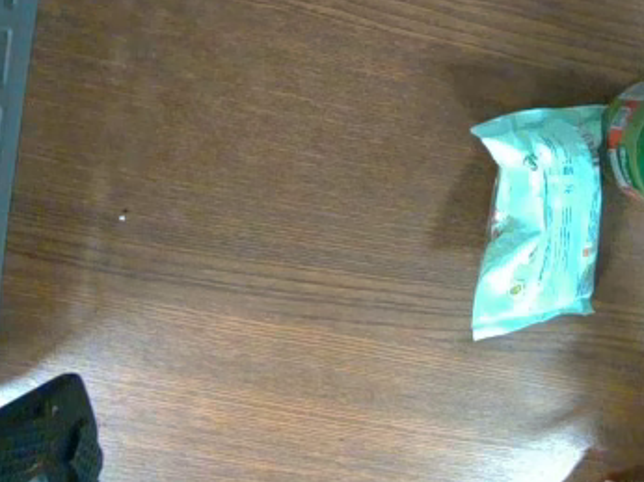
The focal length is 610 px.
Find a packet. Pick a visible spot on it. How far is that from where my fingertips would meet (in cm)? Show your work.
Where the fingertips would meet: pixel (391, 405), depth ~ 9.5 cm
Packet: pixel (540, 142), depth ~ 29.7 cm
Forward = object depth - fingertip depth = 29.7 - 9.5 = 20.2 cm
Right of the fingertips ~ 7.1 cm
Down from the fingertips ~ -5.8 cm
Distance = sqrt(forward**2 + right**2 + down**2) = sqrt(20.2**2 + 7.1**2 + (-5.8)**2) = 22.2 cm
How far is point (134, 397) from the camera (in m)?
0.361
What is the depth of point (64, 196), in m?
0.338
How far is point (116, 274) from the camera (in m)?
0.348
